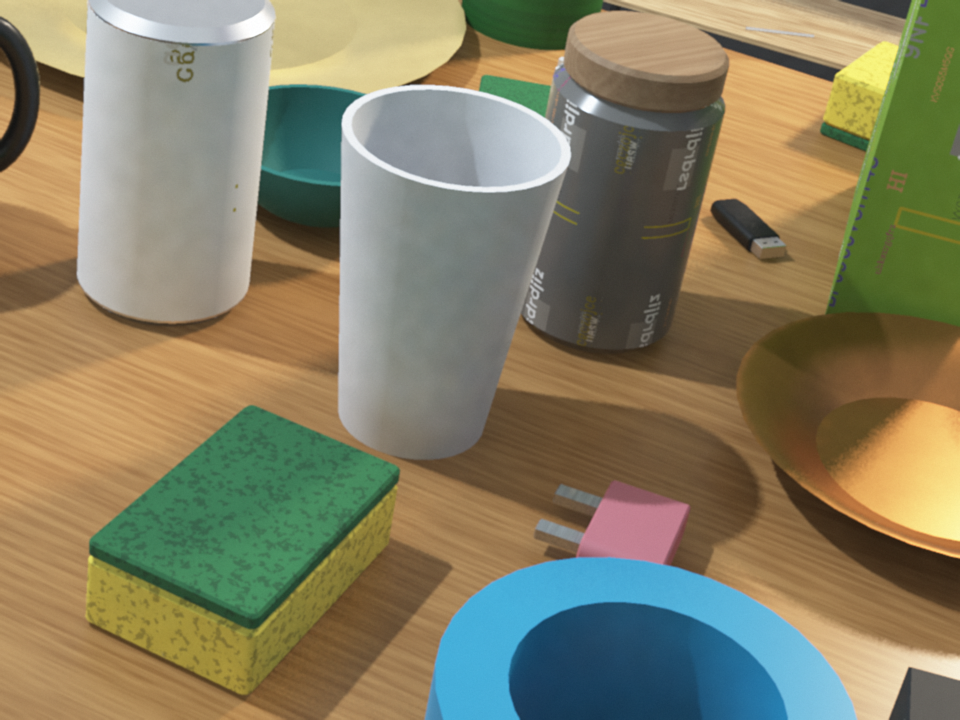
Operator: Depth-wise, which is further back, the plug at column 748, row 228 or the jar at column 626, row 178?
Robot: The plug is further.
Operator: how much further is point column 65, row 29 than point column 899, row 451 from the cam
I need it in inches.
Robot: Just about 7.6 in.
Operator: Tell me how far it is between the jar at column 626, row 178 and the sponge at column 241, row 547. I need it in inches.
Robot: approx 8.7 in
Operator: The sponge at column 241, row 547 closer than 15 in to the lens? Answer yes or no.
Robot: No
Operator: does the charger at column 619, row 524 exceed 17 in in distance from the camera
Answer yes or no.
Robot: Yes
